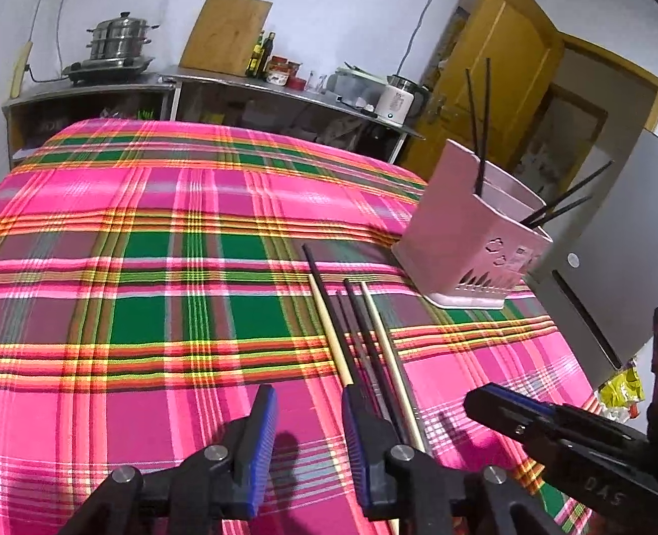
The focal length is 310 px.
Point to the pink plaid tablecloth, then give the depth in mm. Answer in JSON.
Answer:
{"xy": [115, 344], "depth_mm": 142}

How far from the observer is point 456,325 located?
275 mm

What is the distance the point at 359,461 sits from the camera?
0.072 metres

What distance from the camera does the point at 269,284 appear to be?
0.227 metres

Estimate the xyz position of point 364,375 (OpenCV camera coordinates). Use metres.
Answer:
(0.024, 0.069, 0.191)

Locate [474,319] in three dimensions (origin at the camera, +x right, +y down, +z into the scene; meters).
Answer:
(0.154, 0.050, 0.298)

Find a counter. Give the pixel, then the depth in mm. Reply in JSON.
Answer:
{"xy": [218, 76], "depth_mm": 1041}

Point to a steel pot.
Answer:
(120, 42)

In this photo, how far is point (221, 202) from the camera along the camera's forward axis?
29.0cm

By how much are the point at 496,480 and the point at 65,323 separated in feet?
0.719

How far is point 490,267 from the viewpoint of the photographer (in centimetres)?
28.1

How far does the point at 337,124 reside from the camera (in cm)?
154.3

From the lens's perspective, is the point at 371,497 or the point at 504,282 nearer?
the point at 371,497

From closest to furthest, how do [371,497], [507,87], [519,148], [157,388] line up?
[371,497], [157,388], [507,87], [519,148]

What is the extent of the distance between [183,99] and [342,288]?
136.3cm

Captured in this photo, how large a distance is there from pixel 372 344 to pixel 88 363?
185 millimetres

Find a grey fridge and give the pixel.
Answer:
(638, 274)

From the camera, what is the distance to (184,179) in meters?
0.307

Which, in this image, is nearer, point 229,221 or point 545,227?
point 229,221

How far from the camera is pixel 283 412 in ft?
0.502

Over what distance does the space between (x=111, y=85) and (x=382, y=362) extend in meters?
1.206

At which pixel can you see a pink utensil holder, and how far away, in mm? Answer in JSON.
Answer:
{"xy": [472, 244], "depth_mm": 253}
